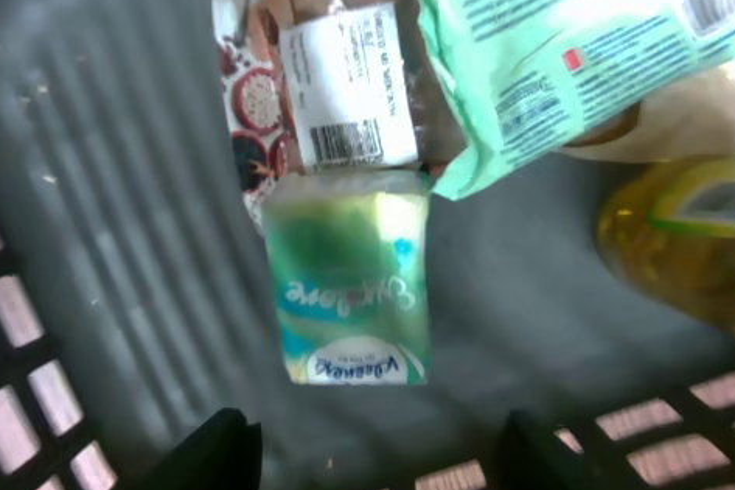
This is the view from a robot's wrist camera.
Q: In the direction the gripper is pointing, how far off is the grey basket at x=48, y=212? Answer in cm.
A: 11.4cm
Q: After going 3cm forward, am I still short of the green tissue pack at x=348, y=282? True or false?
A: True
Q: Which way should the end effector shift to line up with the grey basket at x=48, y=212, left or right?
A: Left
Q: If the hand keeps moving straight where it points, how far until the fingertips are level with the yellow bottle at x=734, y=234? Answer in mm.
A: 44mm
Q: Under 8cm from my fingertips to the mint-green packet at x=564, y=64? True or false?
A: False
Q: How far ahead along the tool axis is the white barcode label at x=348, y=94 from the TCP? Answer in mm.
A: 91mm
